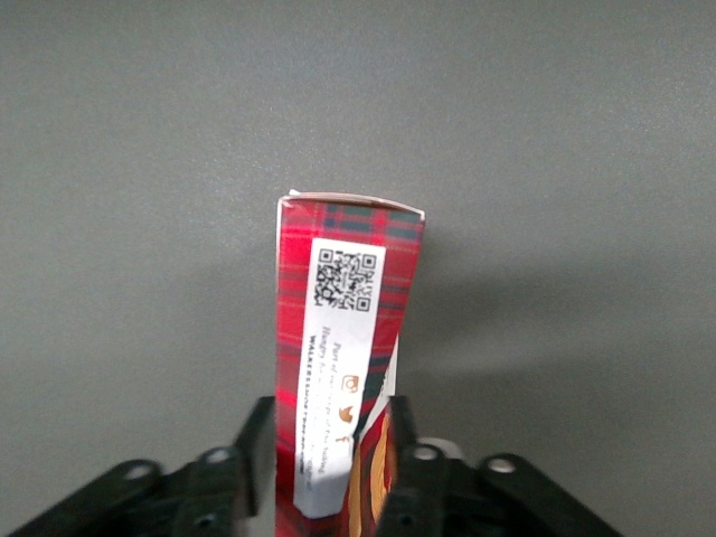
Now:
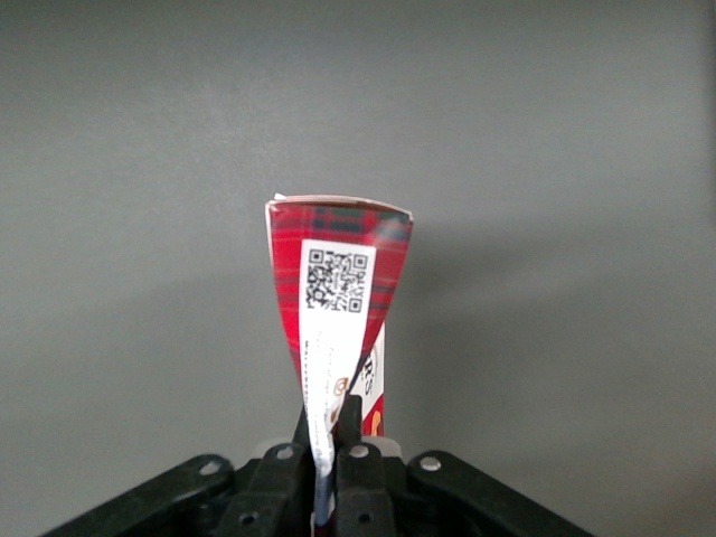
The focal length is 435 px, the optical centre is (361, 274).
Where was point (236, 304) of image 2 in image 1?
[221, 364]
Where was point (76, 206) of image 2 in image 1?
out of view
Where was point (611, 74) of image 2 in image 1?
out of view
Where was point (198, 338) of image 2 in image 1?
[157, 415]
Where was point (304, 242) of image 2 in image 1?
moved
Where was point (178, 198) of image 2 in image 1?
[137, 187]
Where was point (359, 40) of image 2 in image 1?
out of view
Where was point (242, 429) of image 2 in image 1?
out of view
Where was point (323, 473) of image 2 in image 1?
moved
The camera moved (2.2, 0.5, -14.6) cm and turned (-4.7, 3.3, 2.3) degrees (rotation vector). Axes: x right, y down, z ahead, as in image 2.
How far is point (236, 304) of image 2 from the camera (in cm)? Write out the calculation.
In image 1: (221, 364)
Lens distortion: small
With the camera's turn undone = (221, 364) rotated by (4.7, -3.3, -2.3) degrees = (198, 335)
Parallax in x = 198 - 236 = -38 px
Pixels from centre = 198 - 361 = -163 px
Depth = (focal length · move right - pixels from centre · move ahead) / parallax = (435 · 2.2 - (-163) · (-14.6)) / (-38) = (957 - 2379.8) / (-38) = -1422.8 / (-38) = 37.4 cm
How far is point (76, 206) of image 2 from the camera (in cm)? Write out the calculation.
In image 1: out of view, so can't triangulate
Estimated depth ≈ 35.1 cm
